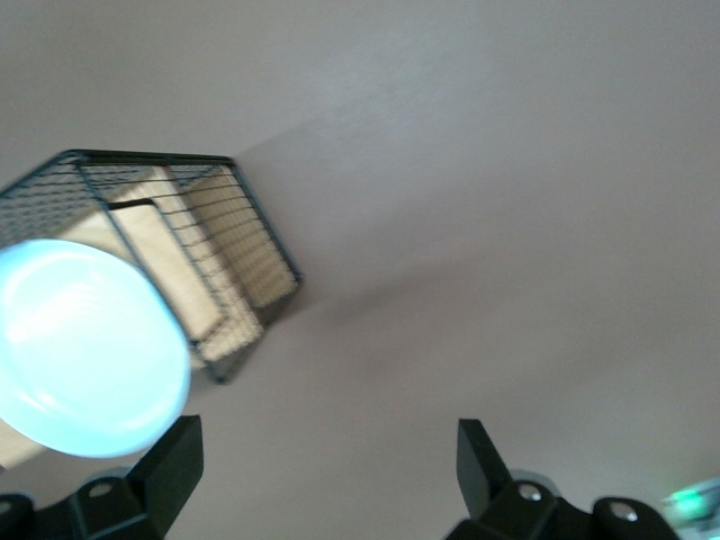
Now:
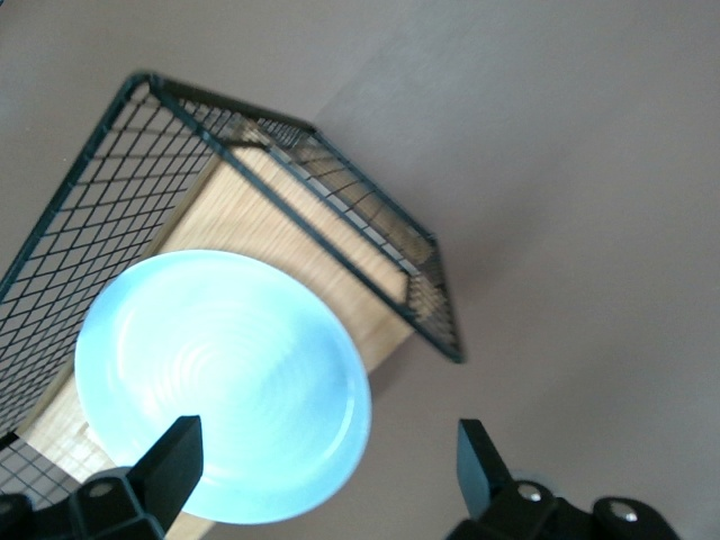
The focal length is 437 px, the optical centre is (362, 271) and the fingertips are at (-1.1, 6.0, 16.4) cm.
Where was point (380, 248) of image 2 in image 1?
[214, 293]
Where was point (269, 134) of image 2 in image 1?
[173, 179]
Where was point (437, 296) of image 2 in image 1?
[249, 332]
